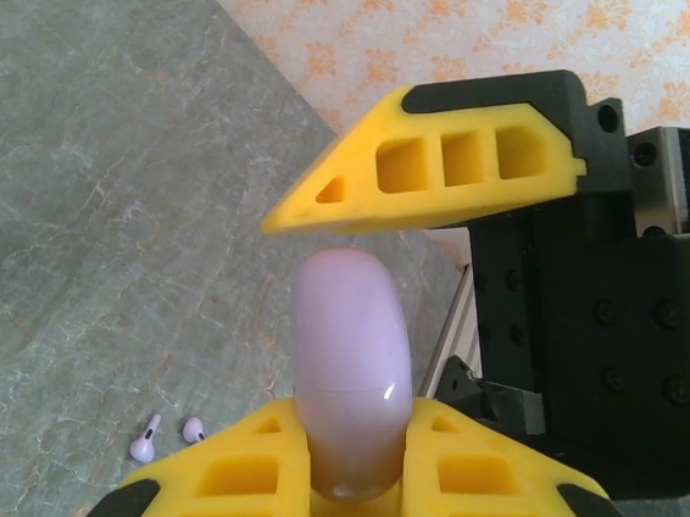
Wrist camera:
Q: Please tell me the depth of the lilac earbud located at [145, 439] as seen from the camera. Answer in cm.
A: ~31.9 centimetres.
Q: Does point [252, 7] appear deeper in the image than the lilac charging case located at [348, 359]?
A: Yes.
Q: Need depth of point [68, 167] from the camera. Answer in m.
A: ~0.390 metres.
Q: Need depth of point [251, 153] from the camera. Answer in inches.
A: ~21.5 inches.
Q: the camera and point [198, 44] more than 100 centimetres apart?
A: No.
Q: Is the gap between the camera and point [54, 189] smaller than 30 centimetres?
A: No.
